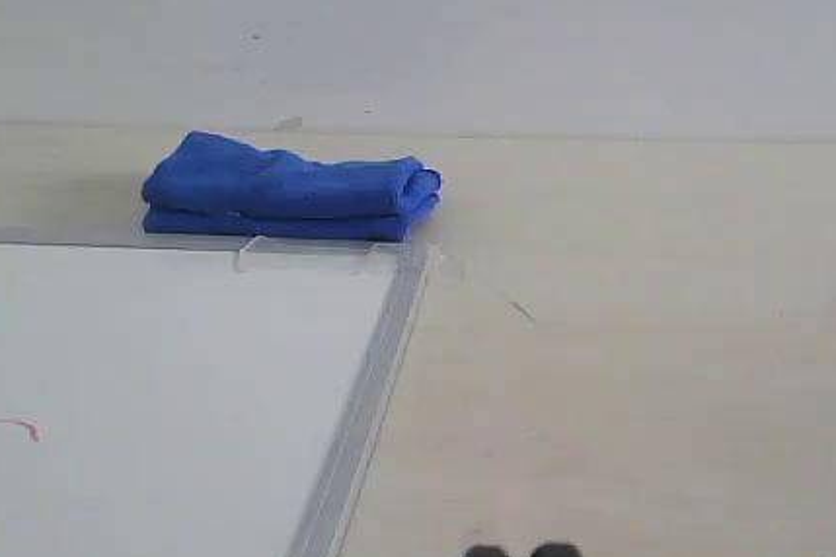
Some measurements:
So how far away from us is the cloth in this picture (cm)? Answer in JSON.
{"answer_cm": 53.4}
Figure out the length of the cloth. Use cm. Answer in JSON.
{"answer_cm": 16.4}
